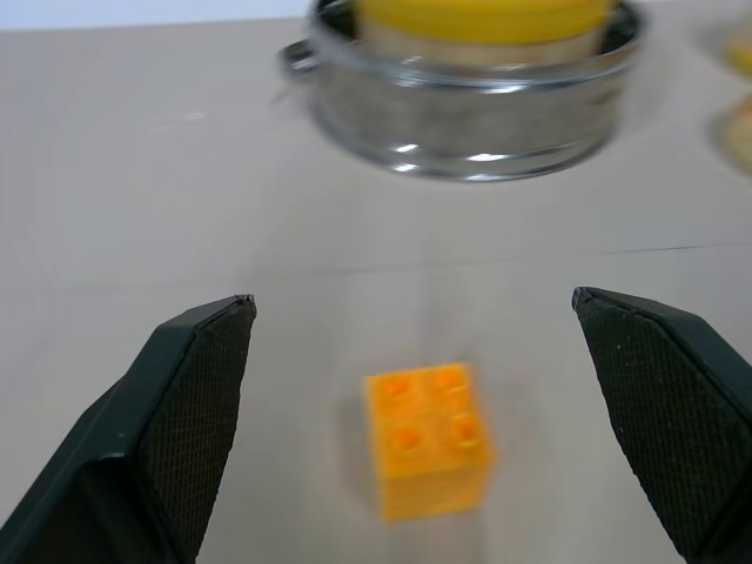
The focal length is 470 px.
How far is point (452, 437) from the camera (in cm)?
13.0
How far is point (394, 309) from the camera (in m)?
0.211
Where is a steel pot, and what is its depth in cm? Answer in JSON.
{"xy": [470, 112], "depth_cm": 25.2}
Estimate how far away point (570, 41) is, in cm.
24.6
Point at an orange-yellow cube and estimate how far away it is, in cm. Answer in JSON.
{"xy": [425, 438], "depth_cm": 13.1}
